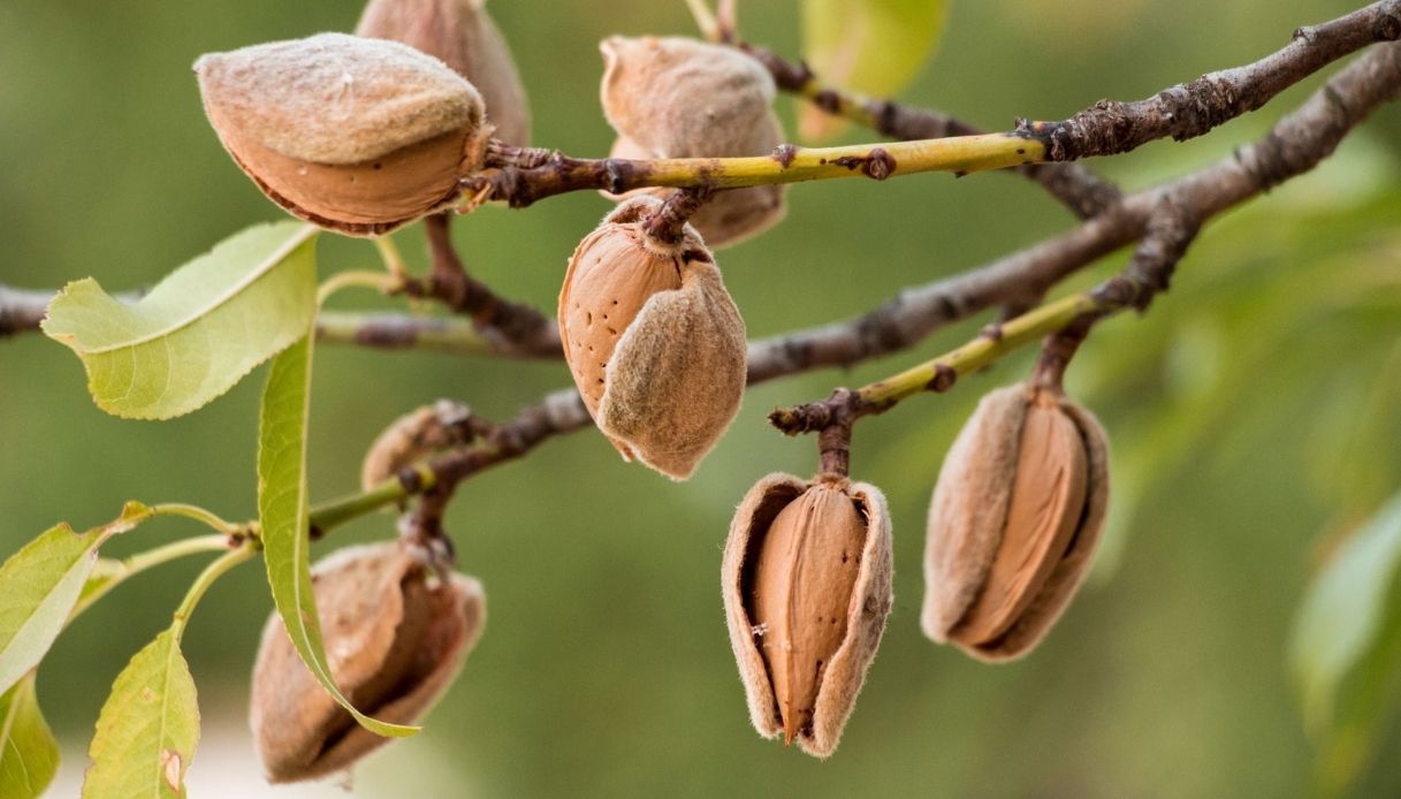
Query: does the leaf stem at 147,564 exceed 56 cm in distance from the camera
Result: No
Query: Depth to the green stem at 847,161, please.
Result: 26.1 cm
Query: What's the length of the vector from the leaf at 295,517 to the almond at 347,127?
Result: 6.9 cm
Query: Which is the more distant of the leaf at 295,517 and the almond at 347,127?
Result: The leaf
